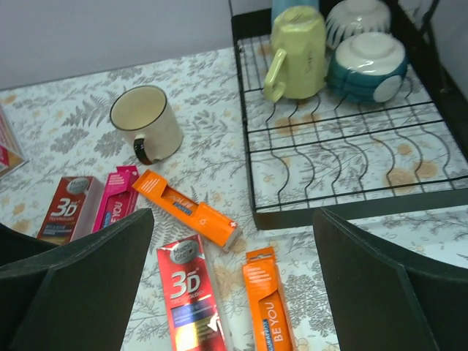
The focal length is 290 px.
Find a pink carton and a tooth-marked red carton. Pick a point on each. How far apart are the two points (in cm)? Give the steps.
Pink carton: at (119, 197), depth ≈ 41.7 cm
Tooth-marked red carton: at (199, 328), depth ≈ 30.0 cm
Gap in the image plane ≈ 18.4 cm
Depth gap = 41.7 − 30.0 = 11.7 cm
Distance = √(gap in the image plane² + depth gap²) = √(18.4² + 11.7²) = 21.8 cm
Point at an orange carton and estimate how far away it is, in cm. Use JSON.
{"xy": [273, 336], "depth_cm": 29.8}
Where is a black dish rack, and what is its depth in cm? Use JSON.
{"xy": [287, 213], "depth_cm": 31.5}
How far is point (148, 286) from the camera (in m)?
0.37
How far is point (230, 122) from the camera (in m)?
0.49
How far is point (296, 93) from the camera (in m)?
0.45
